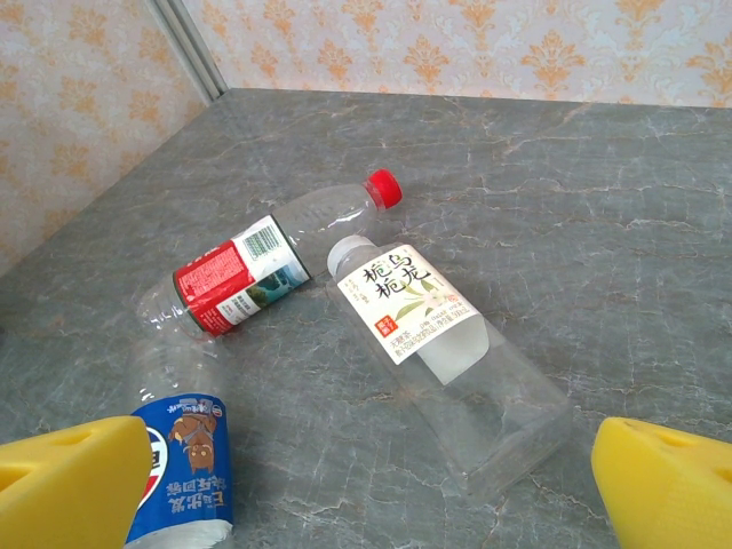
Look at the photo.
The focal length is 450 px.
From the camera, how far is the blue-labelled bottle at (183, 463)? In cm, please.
around 24.4 centimetres
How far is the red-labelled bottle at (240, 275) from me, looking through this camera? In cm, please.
around 33.4 centimetres
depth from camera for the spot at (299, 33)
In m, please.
around 0.590 metres
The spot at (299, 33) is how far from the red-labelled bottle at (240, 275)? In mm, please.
around 409 millimetres
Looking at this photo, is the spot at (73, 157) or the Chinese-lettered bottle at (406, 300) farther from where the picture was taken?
the spot at (73, 157)
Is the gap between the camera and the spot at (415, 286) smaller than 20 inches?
yep
